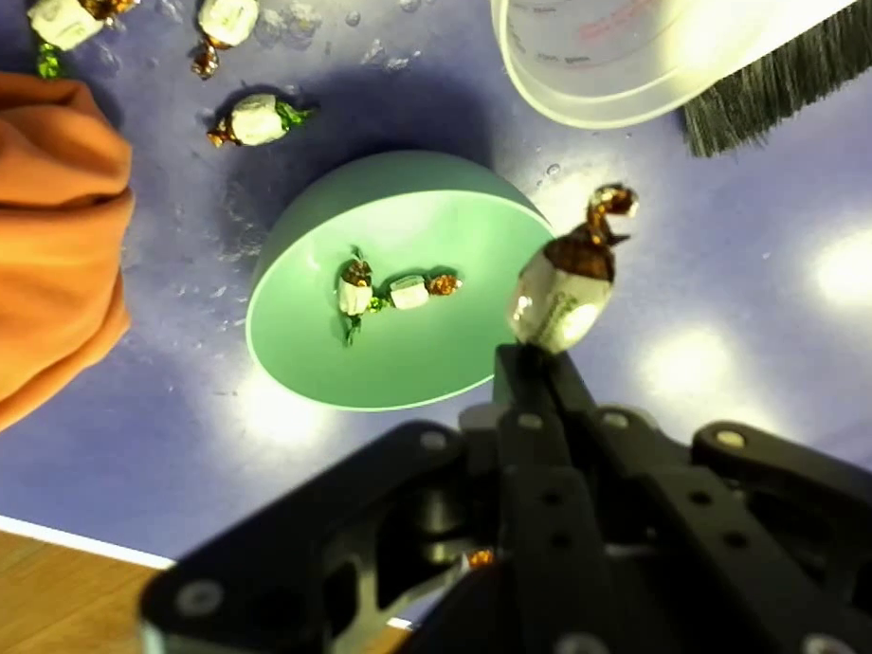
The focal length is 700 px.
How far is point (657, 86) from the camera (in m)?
0.25
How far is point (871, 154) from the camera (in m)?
0.43
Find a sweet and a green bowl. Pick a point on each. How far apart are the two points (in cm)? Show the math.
Sweet: at (563, 299), depth ≈ 14.6 cm
Green bowl: at (398, 374), depth ≈ 42.9 cm
Difference in the image plane ≈ 5.4 cm
Depth difference = 42.9 - 14.6 = 28.3 cm
Total distance = √(difference in the image plane² + depth difference²) = √(5.4² + 28.3²) = 28.8 cm
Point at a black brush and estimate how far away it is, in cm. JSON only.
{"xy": [823, 65], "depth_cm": 37.1}
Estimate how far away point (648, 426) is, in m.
0.13
